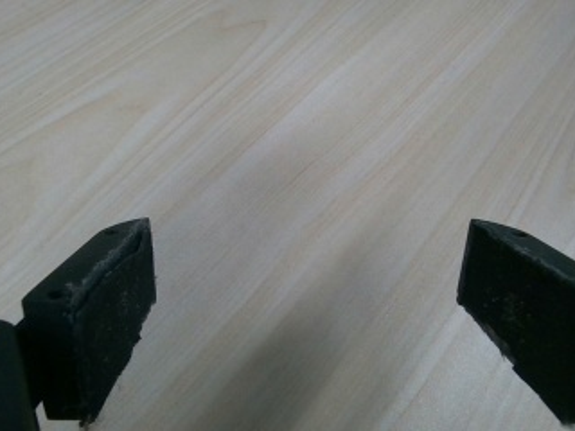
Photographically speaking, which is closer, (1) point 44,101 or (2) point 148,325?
(2) point 148,325

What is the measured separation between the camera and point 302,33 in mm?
204

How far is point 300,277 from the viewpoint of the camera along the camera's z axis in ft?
0.490

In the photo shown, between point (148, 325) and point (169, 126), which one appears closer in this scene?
point (148, 325)

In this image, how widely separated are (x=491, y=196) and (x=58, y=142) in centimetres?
19.0

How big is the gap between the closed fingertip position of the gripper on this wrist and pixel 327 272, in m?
0.041

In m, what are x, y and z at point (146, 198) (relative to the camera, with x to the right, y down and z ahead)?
(-0.058, -0.007, 0.158)

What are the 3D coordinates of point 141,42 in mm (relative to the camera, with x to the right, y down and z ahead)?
(-74, -88, 194)

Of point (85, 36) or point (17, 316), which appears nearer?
point (17, 316)

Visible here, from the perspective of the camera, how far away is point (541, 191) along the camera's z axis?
174 mm

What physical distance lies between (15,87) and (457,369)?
8.78 inches

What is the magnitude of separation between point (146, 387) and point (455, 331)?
0.112m

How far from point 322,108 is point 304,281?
3.28 inches

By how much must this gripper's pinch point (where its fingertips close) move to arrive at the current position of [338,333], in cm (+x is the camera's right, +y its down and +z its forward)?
(1.3, 3.5, 2.8)

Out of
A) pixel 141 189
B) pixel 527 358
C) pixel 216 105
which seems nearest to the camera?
pixel 527 358

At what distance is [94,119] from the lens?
17.2cm

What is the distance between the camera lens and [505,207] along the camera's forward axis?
17.0 centimetres

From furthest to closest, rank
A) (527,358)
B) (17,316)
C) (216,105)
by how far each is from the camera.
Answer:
(216,105) > (17,316) > (527,358)

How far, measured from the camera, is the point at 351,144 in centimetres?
17.7

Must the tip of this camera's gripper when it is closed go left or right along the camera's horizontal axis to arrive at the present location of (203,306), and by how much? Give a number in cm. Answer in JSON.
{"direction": "left", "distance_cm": 3.6}

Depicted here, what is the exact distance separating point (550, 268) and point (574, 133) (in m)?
0.152

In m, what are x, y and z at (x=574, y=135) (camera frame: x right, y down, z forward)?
(0.136, -0.038, 0.189)

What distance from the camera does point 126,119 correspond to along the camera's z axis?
173 mm

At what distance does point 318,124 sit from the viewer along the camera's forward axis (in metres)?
0.179

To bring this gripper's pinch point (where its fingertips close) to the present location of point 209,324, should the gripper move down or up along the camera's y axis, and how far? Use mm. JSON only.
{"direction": "down", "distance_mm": 32}

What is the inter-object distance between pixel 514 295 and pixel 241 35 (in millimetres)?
176

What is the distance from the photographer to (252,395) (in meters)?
0.131
